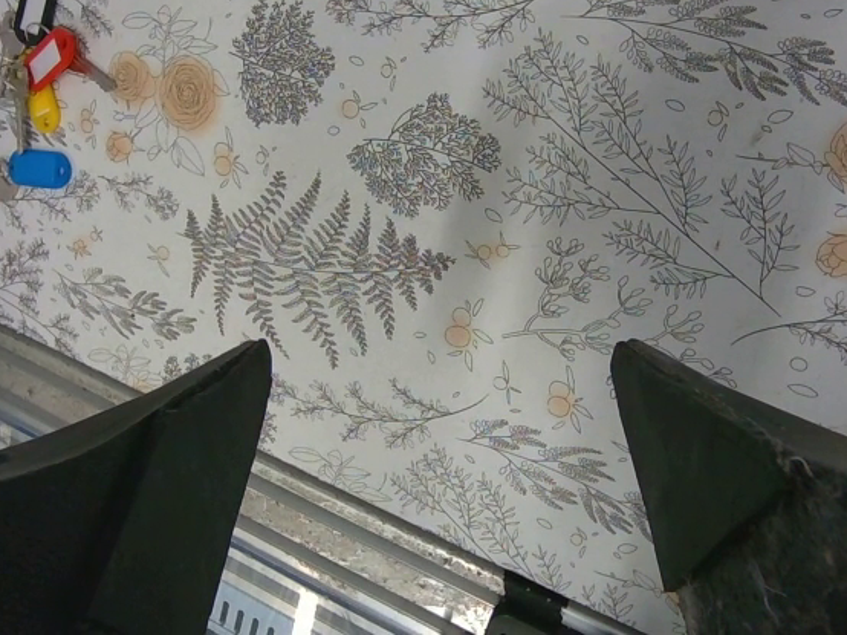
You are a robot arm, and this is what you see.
1. Relative to the blue key @ [40, 169], is the gripper on the left side?
(A) No
(B) Yes
A
2. Which lateral direction should the yellow key @ [45, 107] be displaced in so that it is horizontally centred in the frame, the camera remaining stationary?
(A) right
(B) left
A
3. Would the bare small key @ [0, 190] be close enough for the gripper if its fingertips can move just 72 cm?
(A) No
(B) Yes
B
